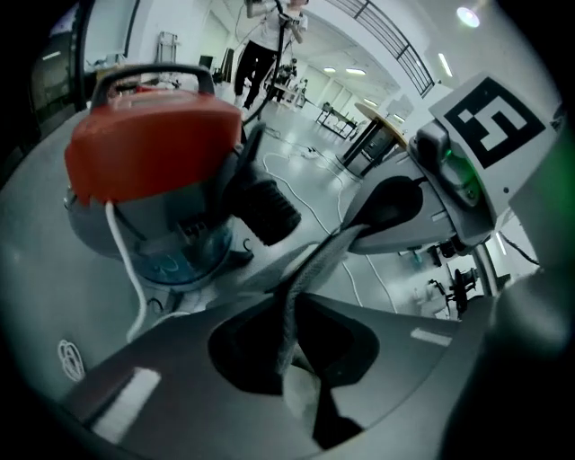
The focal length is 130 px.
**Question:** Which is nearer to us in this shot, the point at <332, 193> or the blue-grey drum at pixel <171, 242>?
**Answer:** The blue-grey drum at pixel <171, 242>

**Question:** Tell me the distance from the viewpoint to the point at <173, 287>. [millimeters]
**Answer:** 252 mm

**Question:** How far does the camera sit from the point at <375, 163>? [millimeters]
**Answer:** 1671 mm

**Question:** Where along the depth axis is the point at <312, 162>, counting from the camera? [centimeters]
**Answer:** 124.4 cm

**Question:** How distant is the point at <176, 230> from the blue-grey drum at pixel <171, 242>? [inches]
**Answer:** 0.7 in

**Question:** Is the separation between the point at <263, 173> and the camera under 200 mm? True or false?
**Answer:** True

